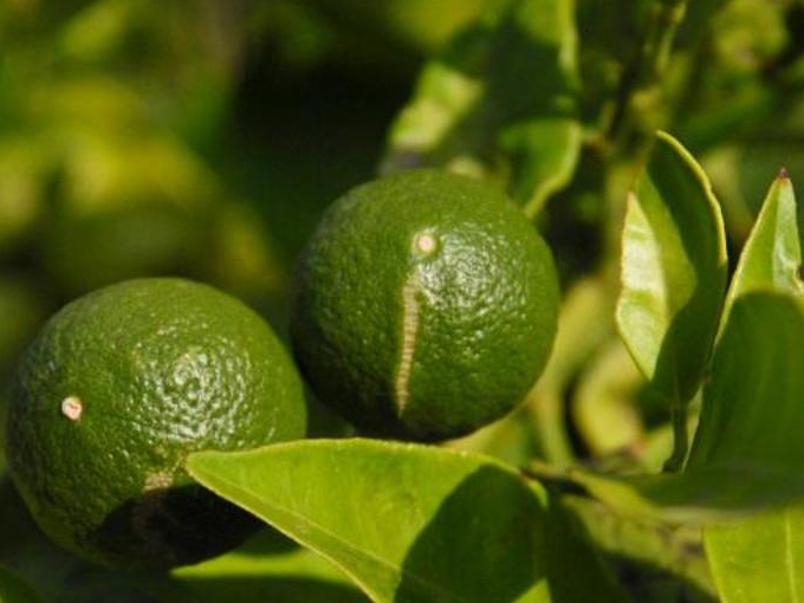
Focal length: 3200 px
Operator: Does the unripe lime near (x=144, y=420) have a width larger than 8cm?
Robot: no
